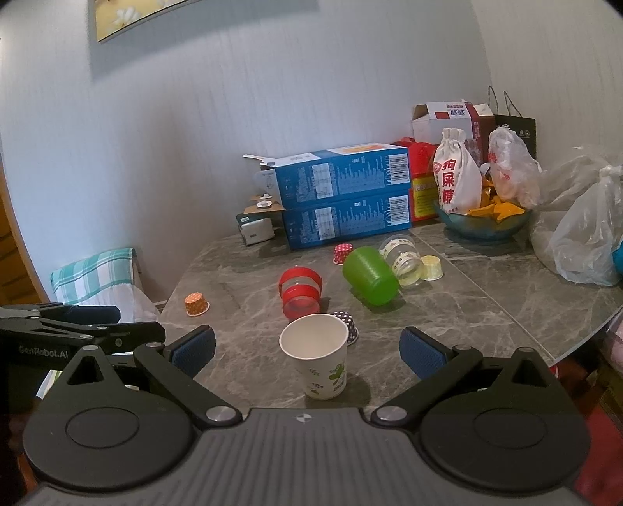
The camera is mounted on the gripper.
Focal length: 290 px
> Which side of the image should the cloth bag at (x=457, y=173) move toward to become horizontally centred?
left
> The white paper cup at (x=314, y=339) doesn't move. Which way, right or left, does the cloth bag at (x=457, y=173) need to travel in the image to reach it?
left
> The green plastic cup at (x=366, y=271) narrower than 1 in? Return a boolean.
false
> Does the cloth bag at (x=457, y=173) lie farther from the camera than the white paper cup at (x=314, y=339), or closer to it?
farther
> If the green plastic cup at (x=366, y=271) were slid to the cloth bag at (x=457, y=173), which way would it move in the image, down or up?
up
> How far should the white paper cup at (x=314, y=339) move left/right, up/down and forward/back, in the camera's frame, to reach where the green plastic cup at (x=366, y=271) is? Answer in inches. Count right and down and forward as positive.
[3.2, -2.8, 4.9]
